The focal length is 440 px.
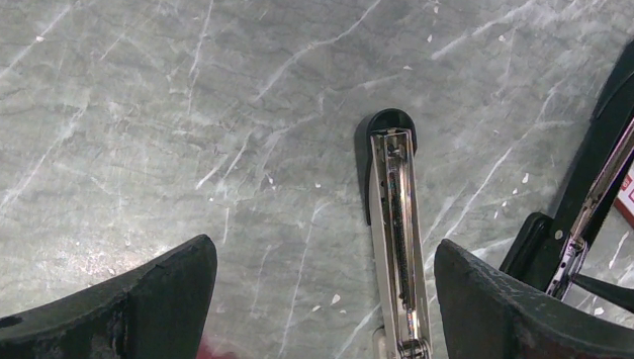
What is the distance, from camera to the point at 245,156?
238mm

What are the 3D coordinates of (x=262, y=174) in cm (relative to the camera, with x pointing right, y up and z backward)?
(-2.9, 0.3, -24.2)

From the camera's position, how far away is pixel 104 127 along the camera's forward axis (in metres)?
0.223

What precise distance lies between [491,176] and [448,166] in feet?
0.105

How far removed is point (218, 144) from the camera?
0.235 metres

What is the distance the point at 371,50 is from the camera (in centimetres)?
24.1

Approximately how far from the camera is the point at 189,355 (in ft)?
0.410

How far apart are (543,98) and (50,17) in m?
0.273

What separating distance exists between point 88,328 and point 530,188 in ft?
0.888

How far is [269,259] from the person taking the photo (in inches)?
9.92

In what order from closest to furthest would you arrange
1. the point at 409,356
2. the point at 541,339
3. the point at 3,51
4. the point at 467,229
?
1. the point at 541,339
2. the point at 3,51
3. the point at 409,356
4. the point at 467,229

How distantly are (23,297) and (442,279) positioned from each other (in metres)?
0.215

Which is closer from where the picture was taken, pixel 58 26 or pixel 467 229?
pixel 58 26

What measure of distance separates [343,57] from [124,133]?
120mm

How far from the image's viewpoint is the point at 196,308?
131 millimetres

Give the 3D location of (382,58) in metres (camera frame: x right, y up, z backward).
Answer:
(0.037, 0.067, -0.243)

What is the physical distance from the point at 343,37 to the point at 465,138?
3.74 inches

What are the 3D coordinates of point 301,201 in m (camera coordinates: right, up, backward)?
(-0.008, -0.013, -0.249)

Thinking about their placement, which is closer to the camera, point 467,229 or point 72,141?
point 72,141

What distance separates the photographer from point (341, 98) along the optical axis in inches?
9.56

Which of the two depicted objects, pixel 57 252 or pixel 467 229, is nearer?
pixel 57 252

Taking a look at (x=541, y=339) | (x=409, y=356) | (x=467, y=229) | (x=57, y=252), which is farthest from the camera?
(x=467, y=229)

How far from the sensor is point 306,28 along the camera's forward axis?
0.763 feet
